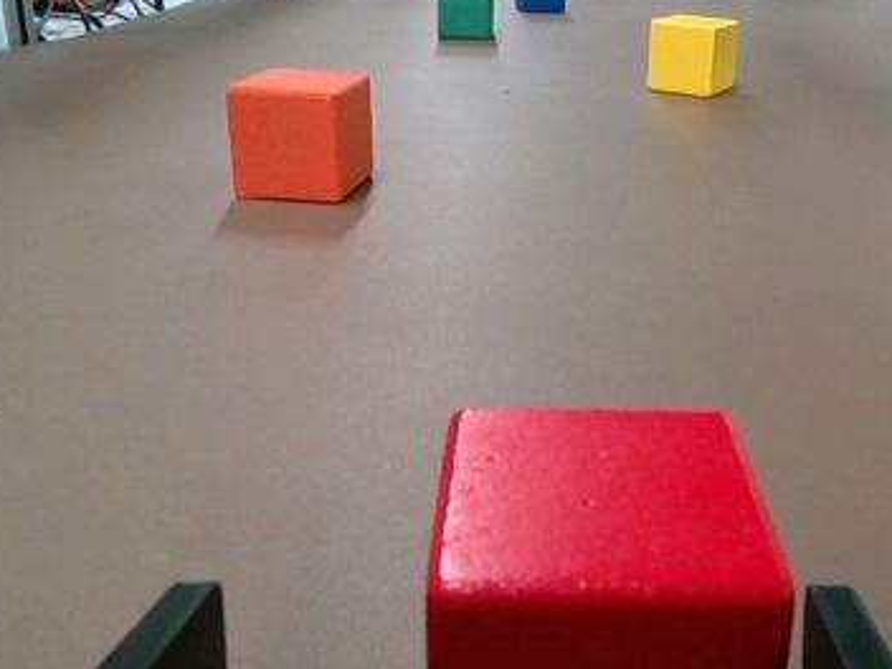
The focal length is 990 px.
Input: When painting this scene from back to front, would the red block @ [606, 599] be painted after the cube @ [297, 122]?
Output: yes
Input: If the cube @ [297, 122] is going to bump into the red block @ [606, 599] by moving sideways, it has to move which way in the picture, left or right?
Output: right
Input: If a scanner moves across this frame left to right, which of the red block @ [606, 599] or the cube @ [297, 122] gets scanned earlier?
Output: the cube
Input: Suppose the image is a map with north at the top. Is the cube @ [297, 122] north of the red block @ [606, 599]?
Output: yes
